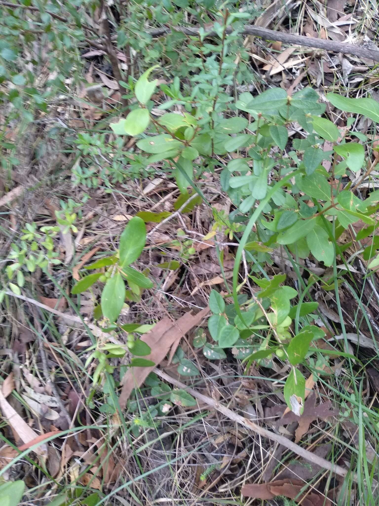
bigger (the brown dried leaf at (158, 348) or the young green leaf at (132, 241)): brown dried leaf
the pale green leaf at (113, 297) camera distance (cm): 49
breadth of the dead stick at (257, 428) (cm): 1
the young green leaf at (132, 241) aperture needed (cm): 3
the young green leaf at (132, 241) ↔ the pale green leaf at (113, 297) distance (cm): 7
